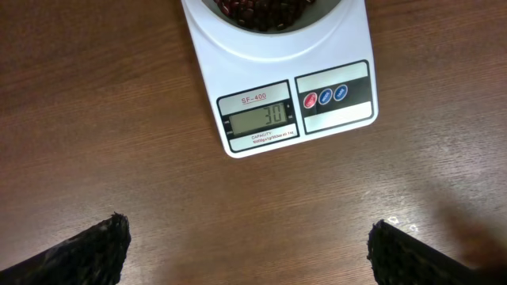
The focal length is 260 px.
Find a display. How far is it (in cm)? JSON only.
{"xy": [268, 115], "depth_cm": 24.2}
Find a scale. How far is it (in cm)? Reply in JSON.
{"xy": [289, 77], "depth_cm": 23.2}
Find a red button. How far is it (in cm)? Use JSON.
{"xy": [310, 99], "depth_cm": 23.9}
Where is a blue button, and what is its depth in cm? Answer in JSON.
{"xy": [342, 90], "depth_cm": 23.8}
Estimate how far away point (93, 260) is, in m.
0.074
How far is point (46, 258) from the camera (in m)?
0.061
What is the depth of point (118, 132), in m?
0.261
